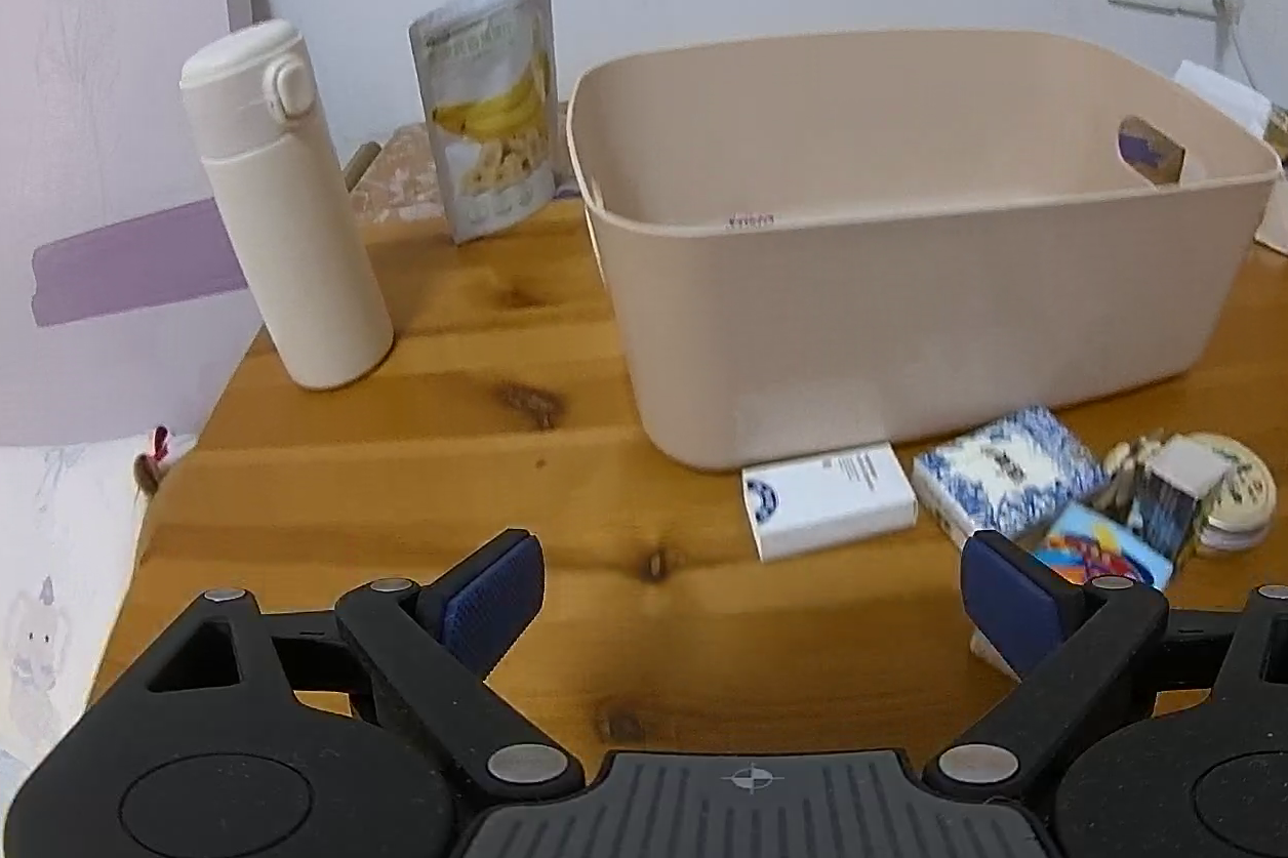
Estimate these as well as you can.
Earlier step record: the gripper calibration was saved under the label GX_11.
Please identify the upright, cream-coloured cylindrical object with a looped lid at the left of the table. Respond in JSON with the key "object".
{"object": "insulated bottle"}

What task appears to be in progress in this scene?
Possibly sorting small items into a bin

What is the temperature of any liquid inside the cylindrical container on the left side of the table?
The temperature of any contents cannot be determined from the photo.

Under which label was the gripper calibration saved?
GX_11

